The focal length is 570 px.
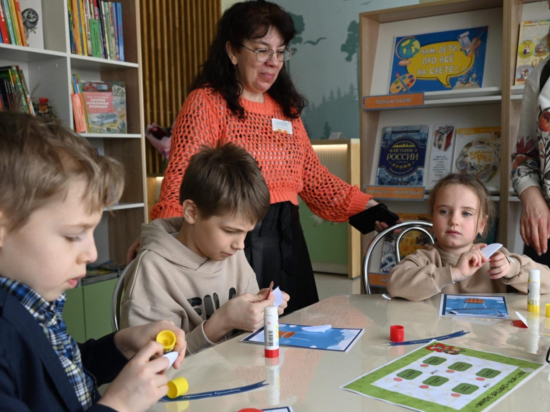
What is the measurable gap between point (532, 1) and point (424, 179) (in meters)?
1.08

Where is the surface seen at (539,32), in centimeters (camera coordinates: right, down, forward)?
(134, -88, 284)

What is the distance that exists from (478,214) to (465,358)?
0.96m

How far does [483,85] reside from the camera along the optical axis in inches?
121

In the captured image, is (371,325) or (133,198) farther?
(133,198)

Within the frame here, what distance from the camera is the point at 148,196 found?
5333 mm

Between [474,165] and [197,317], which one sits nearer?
[197,317]

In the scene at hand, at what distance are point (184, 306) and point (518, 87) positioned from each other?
2.18m

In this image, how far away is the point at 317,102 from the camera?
6.57m

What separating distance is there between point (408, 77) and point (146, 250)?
2.30 meters

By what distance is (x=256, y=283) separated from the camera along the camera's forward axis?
5.78 ft

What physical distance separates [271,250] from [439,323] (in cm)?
71

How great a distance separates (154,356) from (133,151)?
2744 mm

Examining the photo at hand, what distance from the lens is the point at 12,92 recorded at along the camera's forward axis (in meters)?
3.06

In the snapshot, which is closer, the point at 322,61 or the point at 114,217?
the point at 114,217

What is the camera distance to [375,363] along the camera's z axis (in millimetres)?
1148

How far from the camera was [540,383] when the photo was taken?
3.34 ft

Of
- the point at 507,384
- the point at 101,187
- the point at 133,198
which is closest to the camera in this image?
the point at 101,187

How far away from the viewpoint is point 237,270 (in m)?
1.70

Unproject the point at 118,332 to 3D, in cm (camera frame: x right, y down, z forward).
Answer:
(-31, 25, 112)

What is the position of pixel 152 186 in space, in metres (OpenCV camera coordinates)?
(-1.12, -0.18, 5.25)

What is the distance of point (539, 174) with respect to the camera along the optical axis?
6.60ft

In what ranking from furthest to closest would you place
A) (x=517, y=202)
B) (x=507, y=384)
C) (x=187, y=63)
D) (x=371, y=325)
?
(x=187, y=63), (x=517, y=202), (x=371, y=325), (x=507, y=384)
